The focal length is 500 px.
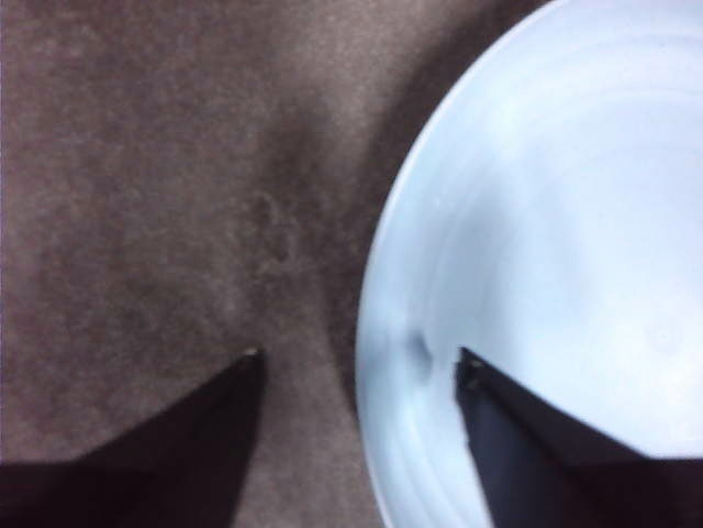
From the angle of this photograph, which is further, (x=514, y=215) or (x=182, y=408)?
(x=514, y=215)

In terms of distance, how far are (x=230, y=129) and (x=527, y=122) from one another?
83 mm

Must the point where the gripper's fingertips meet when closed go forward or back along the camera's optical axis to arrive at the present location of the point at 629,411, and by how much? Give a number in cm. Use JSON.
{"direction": "forward", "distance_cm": 2.1}

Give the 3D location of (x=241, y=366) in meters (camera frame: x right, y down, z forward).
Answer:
(-0.028, 0.024, 0.117)

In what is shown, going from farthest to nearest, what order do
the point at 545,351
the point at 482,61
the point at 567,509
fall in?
1. the point at 545,351
2. the point at 482,61
3. the point at 567,509

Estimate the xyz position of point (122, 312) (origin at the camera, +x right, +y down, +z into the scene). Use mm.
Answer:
(-63, 13, 133)

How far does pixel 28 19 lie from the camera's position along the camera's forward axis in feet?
0.424

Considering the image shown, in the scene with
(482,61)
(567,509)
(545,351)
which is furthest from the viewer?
(545,351)

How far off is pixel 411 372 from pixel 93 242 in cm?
9.2

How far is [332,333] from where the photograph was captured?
142 mm

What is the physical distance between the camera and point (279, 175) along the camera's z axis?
13.9cm

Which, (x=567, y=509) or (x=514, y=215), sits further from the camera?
(x=514, y=215)

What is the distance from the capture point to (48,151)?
130mm

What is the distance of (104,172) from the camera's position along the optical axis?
13.3 centimetres

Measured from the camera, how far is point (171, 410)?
0.316 ft

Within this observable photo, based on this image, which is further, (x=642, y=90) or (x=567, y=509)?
(x=642, y=90)

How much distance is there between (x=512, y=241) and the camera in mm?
146

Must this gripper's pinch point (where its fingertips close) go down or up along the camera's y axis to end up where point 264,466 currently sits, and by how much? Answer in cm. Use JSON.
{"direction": "down", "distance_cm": 2.9}

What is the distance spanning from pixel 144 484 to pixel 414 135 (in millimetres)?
111

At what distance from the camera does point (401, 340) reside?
0.138m

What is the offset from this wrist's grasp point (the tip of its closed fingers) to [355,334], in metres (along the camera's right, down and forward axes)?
(-0.001, -0.007, 0.010)

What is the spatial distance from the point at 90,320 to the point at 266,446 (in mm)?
58

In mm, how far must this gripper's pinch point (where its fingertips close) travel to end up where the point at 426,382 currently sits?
22

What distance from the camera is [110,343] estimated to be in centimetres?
13.3

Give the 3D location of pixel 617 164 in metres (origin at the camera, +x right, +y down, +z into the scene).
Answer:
(0.078, -0.030, 0.151)

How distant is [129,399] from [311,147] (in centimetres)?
8.4

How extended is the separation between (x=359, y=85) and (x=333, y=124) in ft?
0.045
